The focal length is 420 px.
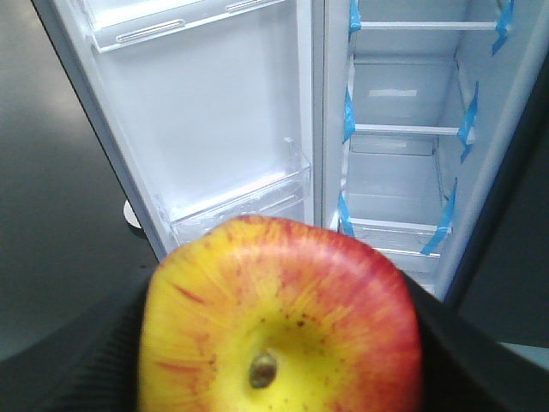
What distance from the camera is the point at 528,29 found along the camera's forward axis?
72.1cm

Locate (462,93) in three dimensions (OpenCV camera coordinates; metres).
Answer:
(0.475, -0.247, 1.064)

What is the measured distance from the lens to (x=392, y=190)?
1477mm

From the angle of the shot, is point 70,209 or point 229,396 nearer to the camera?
point 229,396

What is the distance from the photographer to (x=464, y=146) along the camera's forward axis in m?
1.010

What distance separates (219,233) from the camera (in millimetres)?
98

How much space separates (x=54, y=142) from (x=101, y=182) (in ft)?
1.543

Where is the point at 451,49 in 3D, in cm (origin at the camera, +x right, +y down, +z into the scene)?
(50.3, -40.3, 119.7)

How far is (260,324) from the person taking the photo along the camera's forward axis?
8.7 cm

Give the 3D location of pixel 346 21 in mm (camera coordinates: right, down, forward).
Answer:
(145, -333, 828)

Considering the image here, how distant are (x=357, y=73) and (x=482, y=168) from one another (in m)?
0.517

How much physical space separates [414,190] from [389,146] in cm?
18.4

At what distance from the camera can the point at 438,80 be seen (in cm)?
126.0

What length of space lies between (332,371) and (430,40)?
4.190ft

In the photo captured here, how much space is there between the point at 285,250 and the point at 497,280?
111.6cm

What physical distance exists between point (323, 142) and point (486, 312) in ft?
2.352

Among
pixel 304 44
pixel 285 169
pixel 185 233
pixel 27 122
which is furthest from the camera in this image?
pixel 27 122

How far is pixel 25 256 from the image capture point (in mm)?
1670

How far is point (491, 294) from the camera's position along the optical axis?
109.1 centimetres

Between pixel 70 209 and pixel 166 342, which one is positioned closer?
pixel 166 342

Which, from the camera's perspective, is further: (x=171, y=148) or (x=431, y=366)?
(x=171, y=148)

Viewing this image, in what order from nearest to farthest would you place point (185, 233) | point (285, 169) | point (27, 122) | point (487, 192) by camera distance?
point (185, 233)
point (285, 169)
point (487, 192)
point (27, 122)

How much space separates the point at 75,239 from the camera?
170.5cm
